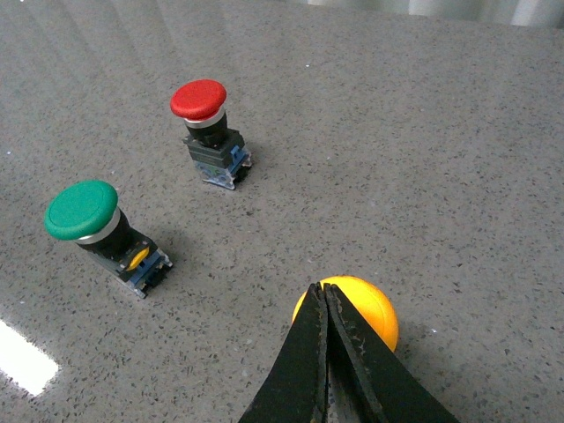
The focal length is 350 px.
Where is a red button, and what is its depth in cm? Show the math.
Position in the image: (198, 100)
Opposite edges: (171, 100), (225, 100)
Span in pixels = 225 - 171 = 54 px
True span: about 3.7 cm
Distance from the camera = focal length * true span / span in pixels = 350 * 3.7 / 54 = 24.0 cm
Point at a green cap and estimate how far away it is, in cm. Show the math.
Position in the image: (83, 209)
Opposite edges: (44, 222), (117, 197)
Span in pixels = sqrt((117 - 44)^2 + (222 - 197)^2) = 77 px
True span: about 3.9 cm
Distance from the camera = focal length * true span / span in pixels = 350 * 3.9 / 77 = 17.7 cm
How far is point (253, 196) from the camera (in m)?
0.278
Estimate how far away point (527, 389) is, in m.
0.176
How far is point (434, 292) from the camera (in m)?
0.212
